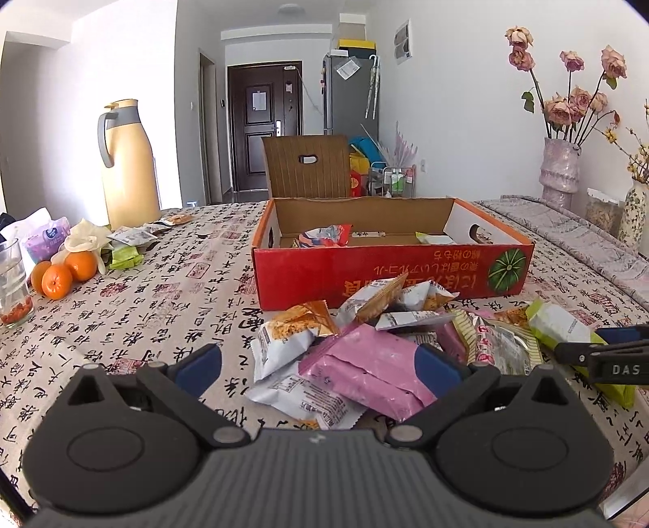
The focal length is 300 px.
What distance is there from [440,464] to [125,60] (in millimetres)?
3313

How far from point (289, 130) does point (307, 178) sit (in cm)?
364.0

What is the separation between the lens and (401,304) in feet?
0.819

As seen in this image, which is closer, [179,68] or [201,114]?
[179,68]

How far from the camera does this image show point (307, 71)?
12.918ft

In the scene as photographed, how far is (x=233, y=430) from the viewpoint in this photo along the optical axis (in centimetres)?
6.0

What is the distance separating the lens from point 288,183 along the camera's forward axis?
1234 millimetres

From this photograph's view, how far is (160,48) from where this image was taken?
1.925 m

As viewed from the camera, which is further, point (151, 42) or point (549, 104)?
point (151, 42)

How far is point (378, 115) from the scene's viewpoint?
2823mm

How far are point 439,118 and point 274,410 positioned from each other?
1.893m

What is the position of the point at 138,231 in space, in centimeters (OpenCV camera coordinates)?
(-32.5, -7.2, 47.5)

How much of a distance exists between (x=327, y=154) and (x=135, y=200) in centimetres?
88.9

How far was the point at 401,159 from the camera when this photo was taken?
230.8 cm

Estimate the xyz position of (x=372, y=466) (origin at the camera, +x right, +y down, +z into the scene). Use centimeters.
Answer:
(1.0, 3.7, 4.9)

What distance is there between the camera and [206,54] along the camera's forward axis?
2890 mm

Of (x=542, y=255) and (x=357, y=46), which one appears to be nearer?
(x=542, y=255)

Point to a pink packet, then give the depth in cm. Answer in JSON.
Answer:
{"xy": [365, 374], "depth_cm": 17.1}

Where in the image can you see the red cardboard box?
(390, 272)
